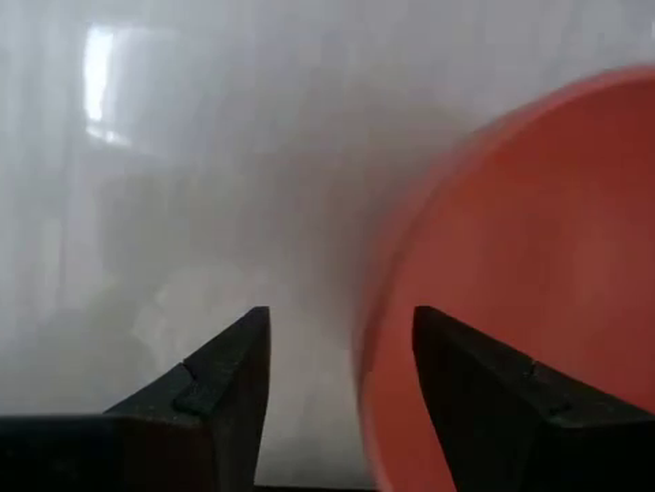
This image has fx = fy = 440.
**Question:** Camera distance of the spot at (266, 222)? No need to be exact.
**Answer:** 7in

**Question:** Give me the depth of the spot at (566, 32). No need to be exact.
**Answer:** 8in

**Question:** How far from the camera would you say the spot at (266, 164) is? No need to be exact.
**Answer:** 7in

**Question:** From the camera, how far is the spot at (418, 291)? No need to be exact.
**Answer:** 7in

